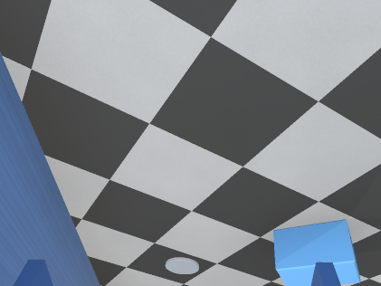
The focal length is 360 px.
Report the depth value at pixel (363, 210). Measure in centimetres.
16.2 centimetres.
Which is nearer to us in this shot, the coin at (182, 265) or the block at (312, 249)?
The block.
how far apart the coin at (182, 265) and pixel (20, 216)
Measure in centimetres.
11.2 centimetres.
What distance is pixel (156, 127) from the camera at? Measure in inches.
5.3 inches.
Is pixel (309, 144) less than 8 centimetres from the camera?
No.
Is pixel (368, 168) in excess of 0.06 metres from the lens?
Yes.
